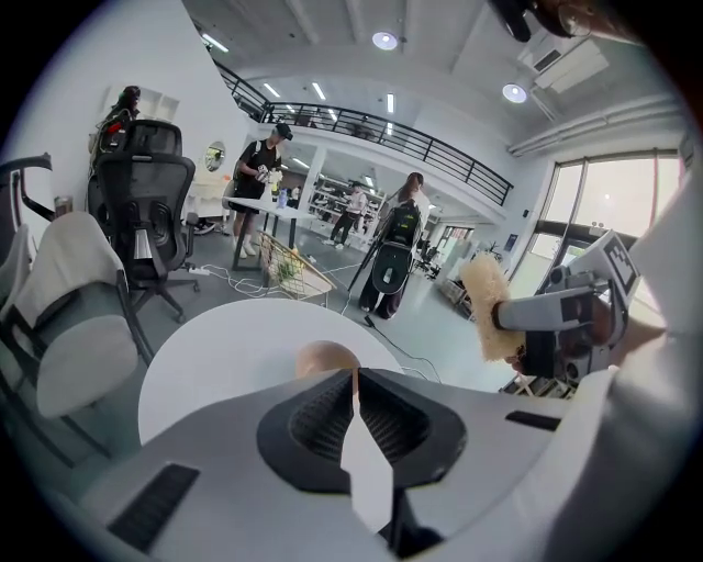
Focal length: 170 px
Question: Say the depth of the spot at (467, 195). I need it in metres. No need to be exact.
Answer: 3.39 metres

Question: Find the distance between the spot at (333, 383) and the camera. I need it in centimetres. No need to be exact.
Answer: 8 centimetres

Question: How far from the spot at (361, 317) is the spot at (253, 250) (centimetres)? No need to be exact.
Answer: 167 centimetres

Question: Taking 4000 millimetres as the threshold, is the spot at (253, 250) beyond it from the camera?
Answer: no

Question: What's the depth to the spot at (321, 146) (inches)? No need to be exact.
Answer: 141 inches

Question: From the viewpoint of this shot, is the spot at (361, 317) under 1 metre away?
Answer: no

